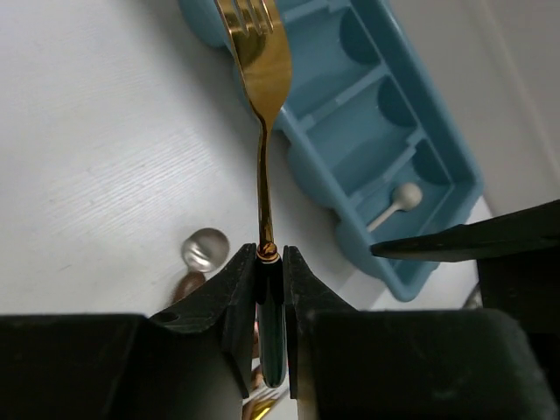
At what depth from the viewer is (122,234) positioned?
0.350 metres

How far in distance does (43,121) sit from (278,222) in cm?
27.8

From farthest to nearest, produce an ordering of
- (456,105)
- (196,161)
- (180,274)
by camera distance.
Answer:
1. (456,105)
2. (196,161)
3. (180,274)

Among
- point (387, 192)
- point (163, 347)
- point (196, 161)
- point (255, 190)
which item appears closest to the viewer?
point (163, 347)

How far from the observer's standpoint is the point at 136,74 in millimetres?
386

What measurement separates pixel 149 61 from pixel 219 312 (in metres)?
0.402

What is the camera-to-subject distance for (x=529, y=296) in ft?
0.556

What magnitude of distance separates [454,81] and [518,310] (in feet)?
2.031

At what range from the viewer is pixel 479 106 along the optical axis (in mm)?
658

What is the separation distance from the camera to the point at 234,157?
17.13 inches

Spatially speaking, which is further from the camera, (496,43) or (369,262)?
(496,43)

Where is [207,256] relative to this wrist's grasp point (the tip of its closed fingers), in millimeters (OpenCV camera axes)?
(-79, 31, 238)

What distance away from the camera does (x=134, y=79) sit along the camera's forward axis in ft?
1.259

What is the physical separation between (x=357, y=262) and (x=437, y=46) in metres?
0.471

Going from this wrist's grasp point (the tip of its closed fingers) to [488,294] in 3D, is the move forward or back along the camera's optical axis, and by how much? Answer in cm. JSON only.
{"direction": "forward", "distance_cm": 3.9}

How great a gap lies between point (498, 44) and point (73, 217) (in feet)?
2.293

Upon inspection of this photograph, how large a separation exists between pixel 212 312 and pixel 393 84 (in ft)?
1.840

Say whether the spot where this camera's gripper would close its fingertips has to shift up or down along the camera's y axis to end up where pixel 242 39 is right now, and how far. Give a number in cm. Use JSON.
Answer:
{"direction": "up", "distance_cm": 6.4}

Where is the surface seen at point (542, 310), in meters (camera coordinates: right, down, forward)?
(0.126, 0.046, 0.164)

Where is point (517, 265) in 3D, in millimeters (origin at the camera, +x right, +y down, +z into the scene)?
(122, 26, 176)

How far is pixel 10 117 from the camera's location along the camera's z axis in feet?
1.038

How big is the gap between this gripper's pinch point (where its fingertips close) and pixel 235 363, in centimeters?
7.0

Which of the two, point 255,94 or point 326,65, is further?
point 326,65

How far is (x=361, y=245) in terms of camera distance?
41.3 centimetres

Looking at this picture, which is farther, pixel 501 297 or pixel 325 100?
pixel 325 100

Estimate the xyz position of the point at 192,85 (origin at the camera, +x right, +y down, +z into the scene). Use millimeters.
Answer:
(-111, -160, 420)

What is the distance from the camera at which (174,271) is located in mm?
371
